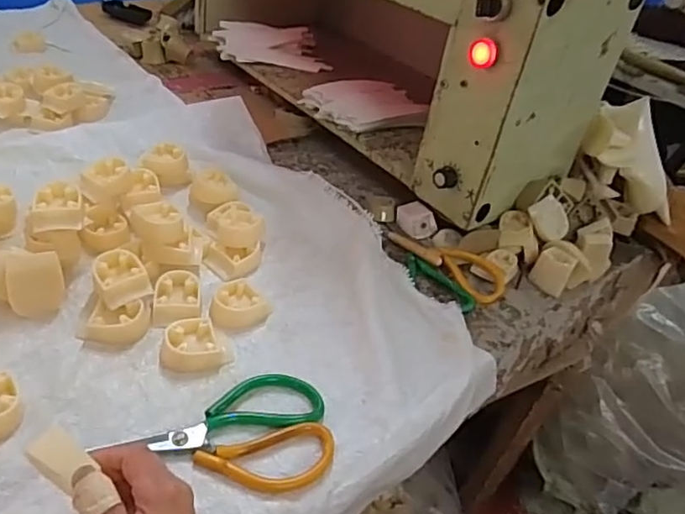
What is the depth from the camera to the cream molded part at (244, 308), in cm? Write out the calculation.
Edges: (209, 309), (271, 308)
Physical size across the view ≈ 6.2 cm
Size in pixels = √((271 − 209)² + (309 − 308)²) = 62 px
Focal length ≈ 580 px
Depth = focal length × physical size / size in pixels = 580 × 6.2 / 62 = 58.0 cm
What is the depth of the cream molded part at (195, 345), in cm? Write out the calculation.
Edges: (159, 355), (232, 356)
Physical size across the view ≈ 6.7 cm
Size in pixels = √((232 − 159)² + (356 − 355)²) = 73 px
Depth = focal length × physical size / size in pixels = 580 × 6.7 / 73 = 53.2 cm
